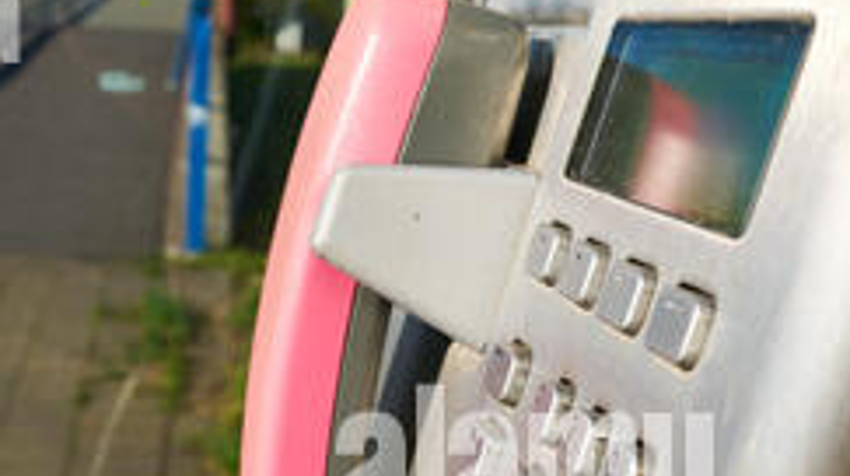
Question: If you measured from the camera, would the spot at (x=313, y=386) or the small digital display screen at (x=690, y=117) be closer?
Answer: the small digital display screen at (x=690, y=117)

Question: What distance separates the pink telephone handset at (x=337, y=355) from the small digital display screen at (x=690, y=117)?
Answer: approximately 14.1 cm

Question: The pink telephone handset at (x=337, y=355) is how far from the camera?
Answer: approximately 64.6 cm

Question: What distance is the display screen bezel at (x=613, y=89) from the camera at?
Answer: approximately 58.1 cm

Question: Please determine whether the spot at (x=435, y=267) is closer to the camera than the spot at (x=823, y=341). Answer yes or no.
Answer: no

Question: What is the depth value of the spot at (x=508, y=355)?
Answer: approximately 58.6 cm

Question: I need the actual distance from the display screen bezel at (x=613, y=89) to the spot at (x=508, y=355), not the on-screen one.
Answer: approximately 6.5 cm

